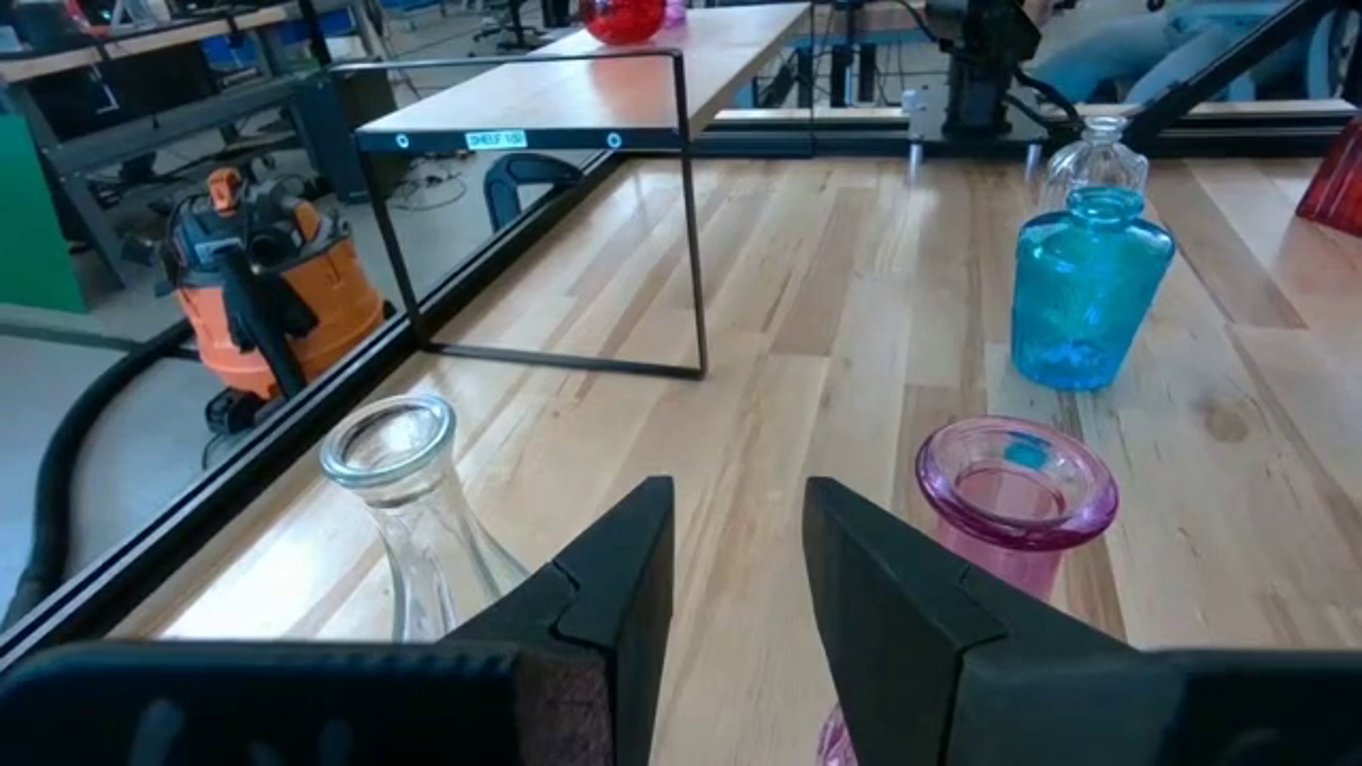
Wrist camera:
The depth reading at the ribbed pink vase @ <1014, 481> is 130mm.
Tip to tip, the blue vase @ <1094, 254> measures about 105mm.
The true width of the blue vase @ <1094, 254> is 68mm.
